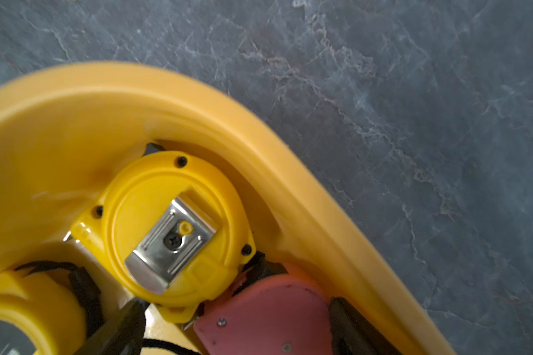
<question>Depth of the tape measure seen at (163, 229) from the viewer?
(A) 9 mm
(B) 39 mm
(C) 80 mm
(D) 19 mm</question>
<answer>(C) 80 mm</answer>
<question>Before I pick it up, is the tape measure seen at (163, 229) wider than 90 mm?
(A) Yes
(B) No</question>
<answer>(B) No</answer>
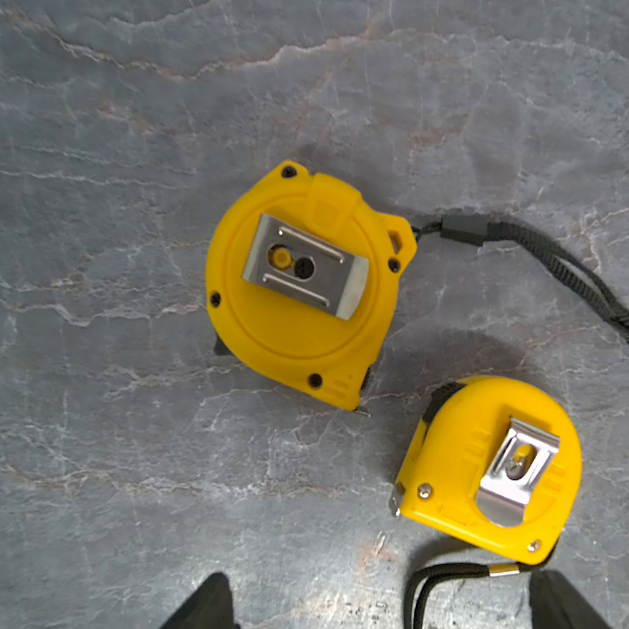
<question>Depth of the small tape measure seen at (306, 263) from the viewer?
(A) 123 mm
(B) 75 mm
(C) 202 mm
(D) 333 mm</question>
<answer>(A) 123 mm</answer>
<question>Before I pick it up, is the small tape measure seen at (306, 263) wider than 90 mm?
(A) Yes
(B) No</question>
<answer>(B) No</answer>
